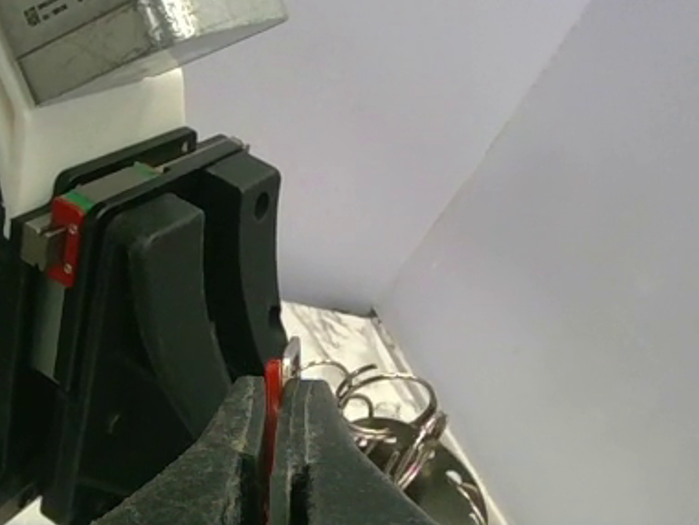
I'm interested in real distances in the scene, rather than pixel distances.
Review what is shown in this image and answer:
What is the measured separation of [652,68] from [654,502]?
41.3 cm

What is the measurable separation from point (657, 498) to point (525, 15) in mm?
501

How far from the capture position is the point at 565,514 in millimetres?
780

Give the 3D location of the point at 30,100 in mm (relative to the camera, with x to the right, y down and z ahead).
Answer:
(-64, -32, 158)

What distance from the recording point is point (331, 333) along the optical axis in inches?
36.66

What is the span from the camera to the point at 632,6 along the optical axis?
82.9 centimetres

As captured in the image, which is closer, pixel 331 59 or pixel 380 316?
pixel 331 59

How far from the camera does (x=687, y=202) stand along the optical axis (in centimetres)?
73.7

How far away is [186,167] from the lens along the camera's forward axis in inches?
7.38

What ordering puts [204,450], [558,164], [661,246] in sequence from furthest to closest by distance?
[558,164], [661,246], [204,450]

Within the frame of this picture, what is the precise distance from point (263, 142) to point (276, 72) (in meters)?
0.077

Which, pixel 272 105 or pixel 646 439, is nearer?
pixel 646 439

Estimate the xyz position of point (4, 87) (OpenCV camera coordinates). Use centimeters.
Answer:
(-7.0, -3.5, 15.9)

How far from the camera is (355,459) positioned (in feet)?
0.331

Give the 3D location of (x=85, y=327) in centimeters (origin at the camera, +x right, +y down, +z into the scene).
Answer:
(-5.8, 1.4, 17.3)

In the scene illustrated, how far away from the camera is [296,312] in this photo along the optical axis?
3.030 ft

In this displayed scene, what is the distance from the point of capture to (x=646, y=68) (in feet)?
2.628

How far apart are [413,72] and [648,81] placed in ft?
0.764

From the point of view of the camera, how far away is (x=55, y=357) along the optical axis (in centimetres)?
17.7

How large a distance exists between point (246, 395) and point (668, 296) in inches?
26.72

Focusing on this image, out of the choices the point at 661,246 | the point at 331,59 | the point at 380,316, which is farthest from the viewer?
the point at 380,316

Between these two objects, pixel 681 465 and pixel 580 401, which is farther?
pixel 580 401

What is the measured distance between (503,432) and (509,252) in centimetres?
19.9
